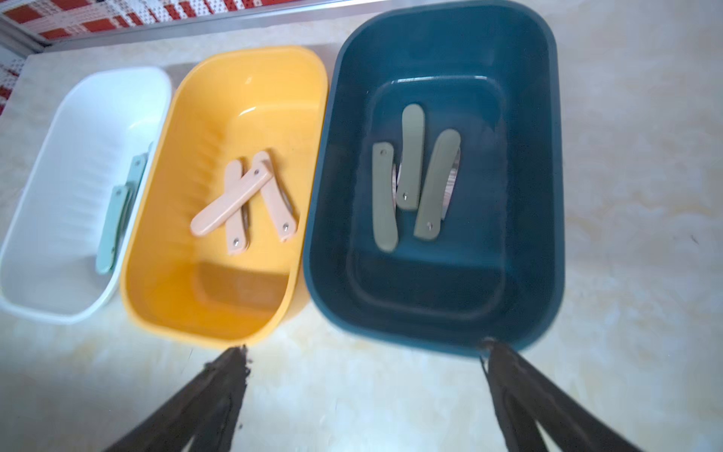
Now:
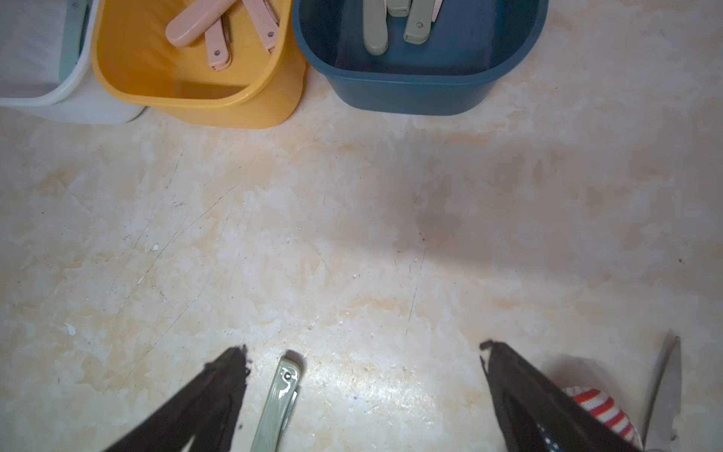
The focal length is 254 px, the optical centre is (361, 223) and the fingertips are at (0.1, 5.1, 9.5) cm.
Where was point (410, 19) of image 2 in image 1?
[419, 218]
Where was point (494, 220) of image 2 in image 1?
out of view
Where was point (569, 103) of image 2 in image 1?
[598, 313]
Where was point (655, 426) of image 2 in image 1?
out of view
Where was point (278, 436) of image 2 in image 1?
out of view
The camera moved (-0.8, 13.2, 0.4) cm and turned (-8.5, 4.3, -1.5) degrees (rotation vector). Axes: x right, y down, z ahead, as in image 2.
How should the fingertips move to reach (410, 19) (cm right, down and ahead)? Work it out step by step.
In image 1: (419, 218)
Lens distortion: small, but non-square pixels can throw off triangulation
Depth by eye ≈ 22.6 cm
Right of the camera ≈ 4.3 cm
Down from the camera ≈ -16.9 cm
From the fingertips = (right, down, depth) − fingertips = (4.3, -16.9, 22.6) − (0.1, 5.1, 9.5) = (4.2, -22.0, 13.1) cm
Between the fingers? no
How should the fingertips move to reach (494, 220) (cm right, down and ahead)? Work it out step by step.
In image 1: out of view, so can't triangulate
Depth by eye ≈ 21.0 cm
Right of the camera = (x − centre x) × depth / focal length = (494 − 361) × 21.0 / 254 = 11.0 cm
Down from the camera = (y − centre y) × depth / focal length = (220 − 223) × 21.0 / 254 = -0.2 cm
From the fingertips = (right, down, depth) − fingertips = (11.0, -0.2, 21.0) − (0.1, 5.1, 9.5) = (10.9, -5.3, 11.5) cm
Between the fingers? no
